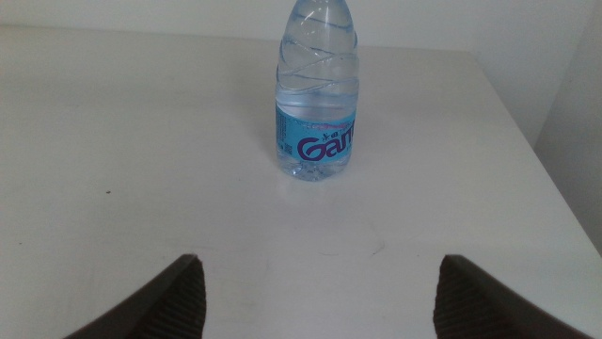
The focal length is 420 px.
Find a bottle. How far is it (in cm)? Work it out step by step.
Position in the image: (318, 62)
Opposite edges: (276, 90), (357, 90)
Apparent size = 357 - 276 = 81 px
True size ~ 6.2 cm
Depth = focal length * true size / apparent size = 420 * 6.2 / 81 = 32.1 cm
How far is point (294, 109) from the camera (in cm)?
31.7
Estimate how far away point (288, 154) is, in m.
0.34
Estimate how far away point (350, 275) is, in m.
0.28
